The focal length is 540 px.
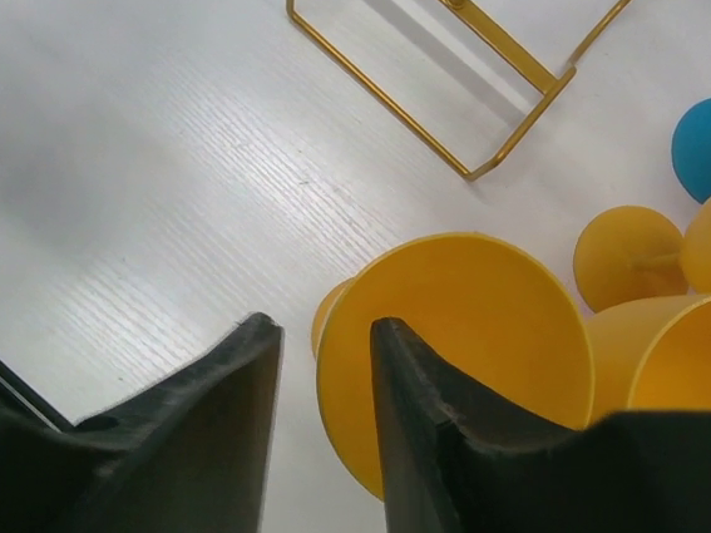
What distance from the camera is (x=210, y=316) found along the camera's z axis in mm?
314

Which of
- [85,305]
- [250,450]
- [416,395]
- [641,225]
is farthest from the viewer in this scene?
[641,225]

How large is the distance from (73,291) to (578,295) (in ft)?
0.99

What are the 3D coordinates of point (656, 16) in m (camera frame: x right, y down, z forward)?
(0.192, -0.160, 0.350)

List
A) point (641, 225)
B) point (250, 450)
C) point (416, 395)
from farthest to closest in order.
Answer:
point (641, 225), point (250, 450), point (416, 395)

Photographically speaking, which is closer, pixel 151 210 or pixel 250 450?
pixel 250 450

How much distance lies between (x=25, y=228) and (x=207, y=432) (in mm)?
291

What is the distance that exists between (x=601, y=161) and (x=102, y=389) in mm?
331

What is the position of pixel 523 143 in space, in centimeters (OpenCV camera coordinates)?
(10.3, -7.6, 33.7)

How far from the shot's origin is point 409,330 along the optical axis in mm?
131

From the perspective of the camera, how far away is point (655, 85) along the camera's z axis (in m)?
0.35

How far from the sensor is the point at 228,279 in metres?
0.32

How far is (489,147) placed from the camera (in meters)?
0.34

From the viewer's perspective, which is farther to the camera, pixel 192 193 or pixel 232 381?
pixel 192 193

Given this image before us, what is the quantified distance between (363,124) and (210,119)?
92 mm

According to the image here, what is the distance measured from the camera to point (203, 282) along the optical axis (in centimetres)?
31.5

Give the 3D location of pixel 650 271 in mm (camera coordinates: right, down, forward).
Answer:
(178, 3, 334)

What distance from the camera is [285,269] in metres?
0.32

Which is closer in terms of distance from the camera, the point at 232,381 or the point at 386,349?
the point at 232,381

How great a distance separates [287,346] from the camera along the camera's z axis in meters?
0.32

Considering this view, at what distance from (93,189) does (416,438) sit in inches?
11.32

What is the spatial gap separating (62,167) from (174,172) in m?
0.07

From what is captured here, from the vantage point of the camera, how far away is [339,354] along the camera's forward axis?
0.17 meters
